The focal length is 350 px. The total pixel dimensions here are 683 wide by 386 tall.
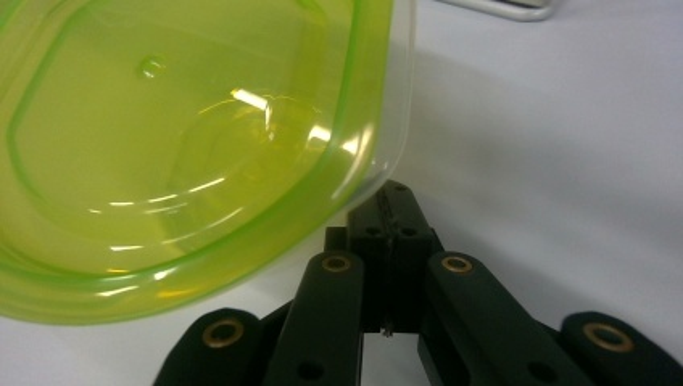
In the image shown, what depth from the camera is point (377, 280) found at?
77 mm

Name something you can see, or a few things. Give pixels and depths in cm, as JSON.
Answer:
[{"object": "lime-green lid", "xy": [177, 131], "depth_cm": 13.7}]

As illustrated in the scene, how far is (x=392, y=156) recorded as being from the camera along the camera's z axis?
0.355ft

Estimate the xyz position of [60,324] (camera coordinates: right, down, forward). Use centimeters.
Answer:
(-8.5, 4.0, 10.6)

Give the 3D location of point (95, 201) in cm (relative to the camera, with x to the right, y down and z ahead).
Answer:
(-9.0, 0.3, 12.8)

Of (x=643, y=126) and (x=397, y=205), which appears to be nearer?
(x=397, y=205)

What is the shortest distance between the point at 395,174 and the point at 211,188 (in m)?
0.06

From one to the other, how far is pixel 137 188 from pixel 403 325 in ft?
0.34

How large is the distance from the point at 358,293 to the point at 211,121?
0.10 metres

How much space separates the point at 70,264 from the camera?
0.383ft

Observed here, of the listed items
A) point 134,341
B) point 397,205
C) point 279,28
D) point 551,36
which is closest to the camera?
point 397,205

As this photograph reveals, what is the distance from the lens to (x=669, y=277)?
0.313 ft

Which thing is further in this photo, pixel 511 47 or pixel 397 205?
pixel 511 47

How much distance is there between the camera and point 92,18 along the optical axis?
18.0cm

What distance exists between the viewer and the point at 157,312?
0.10 meters

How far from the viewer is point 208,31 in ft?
0.53

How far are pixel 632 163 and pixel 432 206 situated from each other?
0.06 meters

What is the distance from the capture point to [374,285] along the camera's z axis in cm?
7.7
